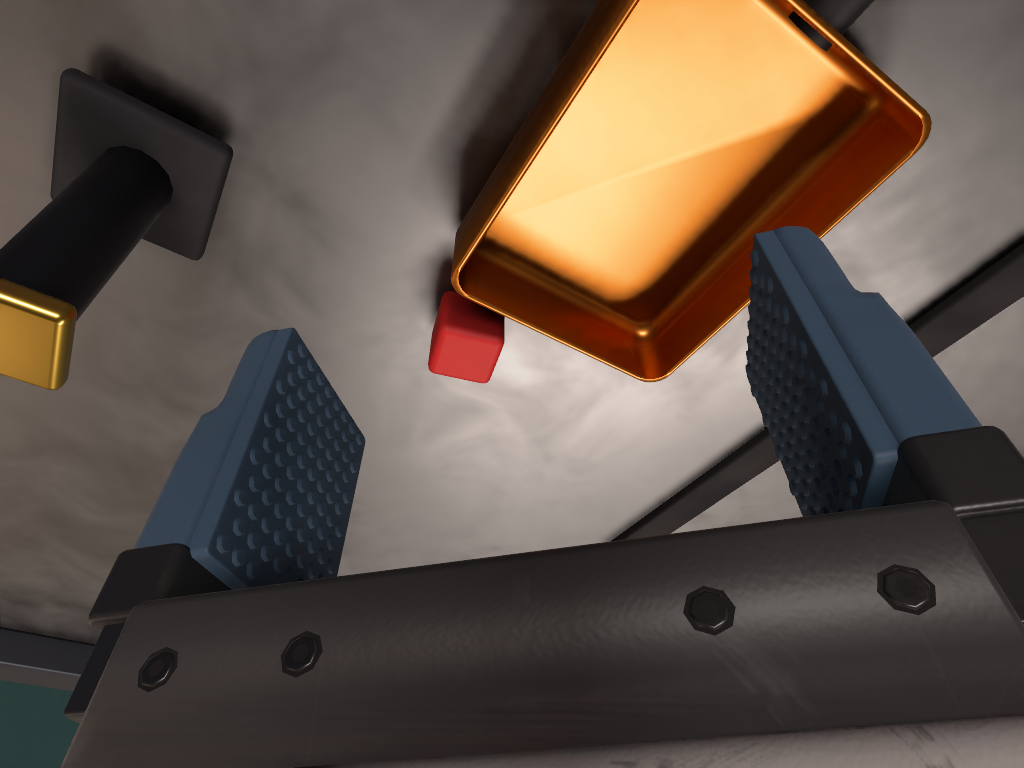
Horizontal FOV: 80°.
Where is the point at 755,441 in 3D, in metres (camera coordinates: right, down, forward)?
(0.141, 0.033, 0.353)

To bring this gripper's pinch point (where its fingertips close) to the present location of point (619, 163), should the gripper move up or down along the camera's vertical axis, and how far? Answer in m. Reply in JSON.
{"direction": "up", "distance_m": 0.079}

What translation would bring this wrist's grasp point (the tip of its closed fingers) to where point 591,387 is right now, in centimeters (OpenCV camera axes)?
(3.9, 0.9, 19.7)

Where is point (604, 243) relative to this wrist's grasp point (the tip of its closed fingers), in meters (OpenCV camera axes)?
(0.036, -0.053, 0.130)

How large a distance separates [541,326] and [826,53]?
138 mm

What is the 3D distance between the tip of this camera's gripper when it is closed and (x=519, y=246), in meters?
0.141

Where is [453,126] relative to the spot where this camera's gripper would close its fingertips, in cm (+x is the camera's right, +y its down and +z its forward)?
(-2.6, -9.0, 9.7)

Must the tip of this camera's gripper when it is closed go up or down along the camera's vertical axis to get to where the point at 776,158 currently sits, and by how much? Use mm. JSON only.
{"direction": "up", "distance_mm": 80}

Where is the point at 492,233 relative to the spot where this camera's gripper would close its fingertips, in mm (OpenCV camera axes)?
(-12, -57, 126)

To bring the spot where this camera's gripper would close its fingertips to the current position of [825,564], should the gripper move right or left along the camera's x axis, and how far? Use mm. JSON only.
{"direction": "right", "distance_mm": 27}

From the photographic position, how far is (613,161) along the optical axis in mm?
235

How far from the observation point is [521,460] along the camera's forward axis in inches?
14.67

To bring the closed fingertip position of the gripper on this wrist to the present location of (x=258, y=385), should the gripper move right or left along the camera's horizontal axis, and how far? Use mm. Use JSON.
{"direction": "left", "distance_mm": 51}

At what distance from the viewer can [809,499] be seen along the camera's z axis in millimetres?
102

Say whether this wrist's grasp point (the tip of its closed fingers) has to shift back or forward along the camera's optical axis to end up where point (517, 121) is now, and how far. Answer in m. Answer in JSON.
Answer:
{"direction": "forward", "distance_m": 0.096}

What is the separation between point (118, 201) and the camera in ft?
0.662

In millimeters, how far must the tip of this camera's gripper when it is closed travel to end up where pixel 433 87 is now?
136

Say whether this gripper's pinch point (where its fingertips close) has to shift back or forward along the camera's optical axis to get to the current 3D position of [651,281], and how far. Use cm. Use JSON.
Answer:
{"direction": "forward", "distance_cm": 14.4}

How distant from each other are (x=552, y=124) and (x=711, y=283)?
4.42 inches
